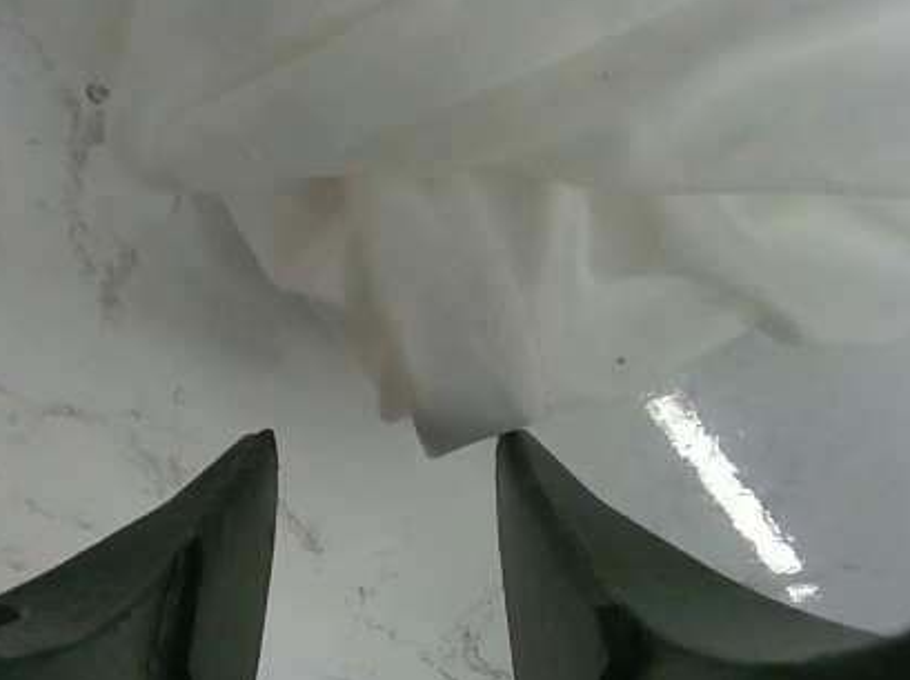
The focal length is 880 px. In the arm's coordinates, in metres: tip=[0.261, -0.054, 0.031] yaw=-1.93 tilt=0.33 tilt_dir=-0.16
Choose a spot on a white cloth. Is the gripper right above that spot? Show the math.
White cloth: at (575, 94)
Spot straight below the gripper: (392, 377)
Gap right in the picture ≈ 0.025 m
Gap up in the picture ≈ 0.064 m
Picture right, in the arm's axes = (cos(yaw), sin(yaw)) = (cos(-1.93), sin(-1.93)) = (-0.352, -0.936)
Picture up, in the arm's axes = (-sin(yaw), cos(yaw)) = (0.936, -0.352)
Move = gap right × picture right + gap up × picture up = 0.025 × (-0.352, -0.936) + 0.064 × (0.936, -0.352) = (0.051, -0.046) m
Goal = tip + move = (0.261, -0.054) + (0.051, -0.046) = (0.312, -0.100) m
Distance to move = √(0.051² + (-0.046)²) = 0.069 m
Lined up (within 0.02 m)? 0.069 ≥ 0.02, so no
